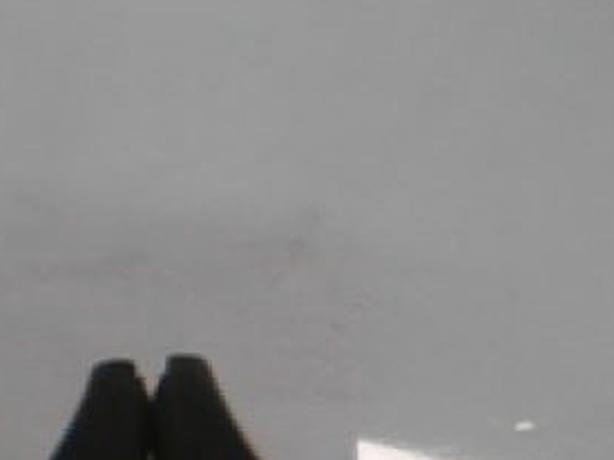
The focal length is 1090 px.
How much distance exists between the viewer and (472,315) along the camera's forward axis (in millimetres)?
196

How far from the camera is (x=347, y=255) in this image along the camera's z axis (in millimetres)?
197

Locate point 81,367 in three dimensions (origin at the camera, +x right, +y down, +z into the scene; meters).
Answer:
(-0.040, 0.025, 0.195)

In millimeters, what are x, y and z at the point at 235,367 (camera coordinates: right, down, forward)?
(-13, 24, 195)

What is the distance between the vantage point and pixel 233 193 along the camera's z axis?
7.82 inches

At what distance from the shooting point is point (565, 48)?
0.202 meters

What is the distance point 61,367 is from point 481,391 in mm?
73

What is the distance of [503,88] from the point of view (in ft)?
0.659

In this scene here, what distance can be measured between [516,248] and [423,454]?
3.9 centimetres

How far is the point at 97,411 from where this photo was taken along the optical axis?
99mm

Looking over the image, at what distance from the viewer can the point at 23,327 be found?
0.196 metres

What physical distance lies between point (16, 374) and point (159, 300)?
2.9 centimetres

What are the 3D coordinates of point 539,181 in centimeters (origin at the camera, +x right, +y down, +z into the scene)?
(4.0, -0.9, 19.8)

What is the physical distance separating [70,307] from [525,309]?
0.261ft

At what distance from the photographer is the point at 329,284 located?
0.645 ft

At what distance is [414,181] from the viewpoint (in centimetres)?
19.9

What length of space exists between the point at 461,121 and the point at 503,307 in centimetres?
3.3

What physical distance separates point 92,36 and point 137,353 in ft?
0.197
